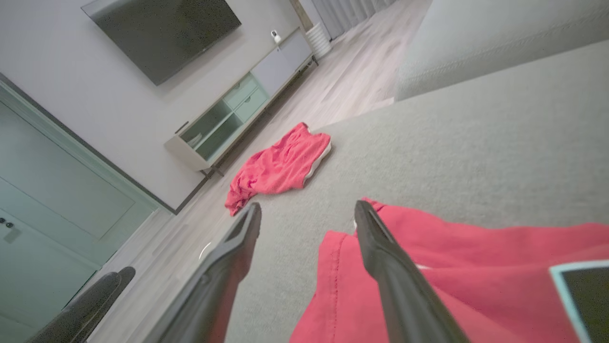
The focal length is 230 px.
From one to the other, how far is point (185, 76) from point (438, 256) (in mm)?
2666

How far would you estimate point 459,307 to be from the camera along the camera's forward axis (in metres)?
0.103

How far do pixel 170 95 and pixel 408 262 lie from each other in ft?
8.494

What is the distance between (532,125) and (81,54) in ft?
8.681

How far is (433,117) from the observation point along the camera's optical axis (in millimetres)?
278

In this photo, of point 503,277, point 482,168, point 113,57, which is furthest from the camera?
point 113,57

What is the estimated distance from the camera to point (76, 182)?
234.2cm

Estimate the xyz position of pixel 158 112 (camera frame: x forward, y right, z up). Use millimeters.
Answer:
(2078, -1317, 701)

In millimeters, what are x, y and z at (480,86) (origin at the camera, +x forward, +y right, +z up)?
(268, 206, 122)

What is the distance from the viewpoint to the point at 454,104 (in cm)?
27.4

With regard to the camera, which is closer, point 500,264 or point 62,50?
point 500,264

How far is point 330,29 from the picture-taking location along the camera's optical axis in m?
3.662

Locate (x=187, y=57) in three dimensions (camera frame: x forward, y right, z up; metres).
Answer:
(2.143, -1.092, 1.235)

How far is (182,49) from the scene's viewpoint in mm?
2115

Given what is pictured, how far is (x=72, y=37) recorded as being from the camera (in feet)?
5.488

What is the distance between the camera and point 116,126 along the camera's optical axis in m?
1.878

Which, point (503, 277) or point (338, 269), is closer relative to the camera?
point (503, 277)

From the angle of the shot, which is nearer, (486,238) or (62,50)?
(486,238)

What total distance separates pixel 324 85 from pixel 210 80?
3.867 feet

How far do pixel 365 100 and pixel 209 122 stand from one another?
1.457 m

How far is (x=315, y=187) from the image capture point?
12.89 inches

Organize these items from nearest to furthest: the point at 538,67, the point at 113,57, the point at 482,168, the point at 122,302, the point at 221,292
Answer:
the point at 221,292 → the point at 482,168 → the point at 538,67 → the point at 122,302 → the point at 113,57

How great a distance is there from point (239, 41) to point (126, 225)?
8.096 ft
